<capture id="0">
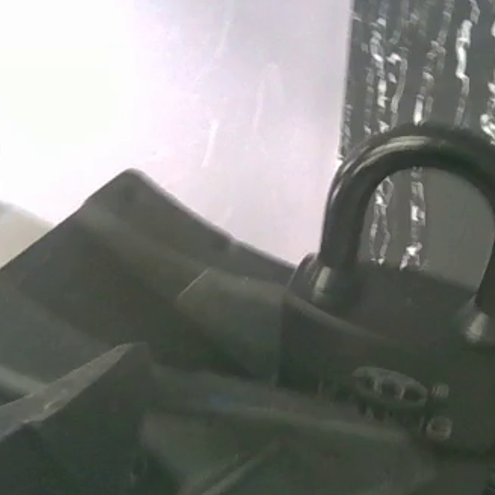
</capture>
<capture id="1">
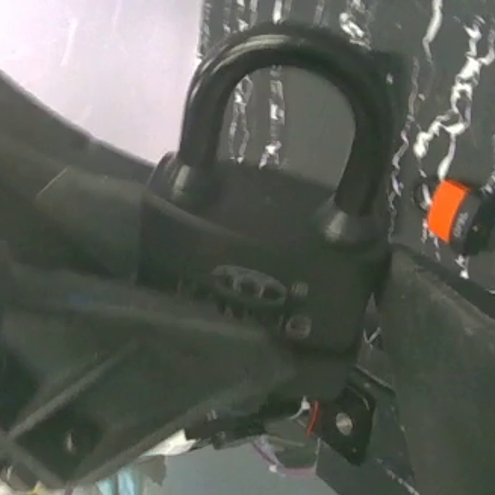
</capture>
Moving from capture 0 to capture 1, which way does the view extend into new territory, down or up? Down.
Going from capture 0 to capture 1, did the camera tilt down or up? Down.
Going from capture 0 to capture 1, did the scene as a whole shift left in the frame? Yes.
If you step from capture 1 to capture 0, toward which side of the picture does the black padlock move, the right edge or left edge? Right edge.
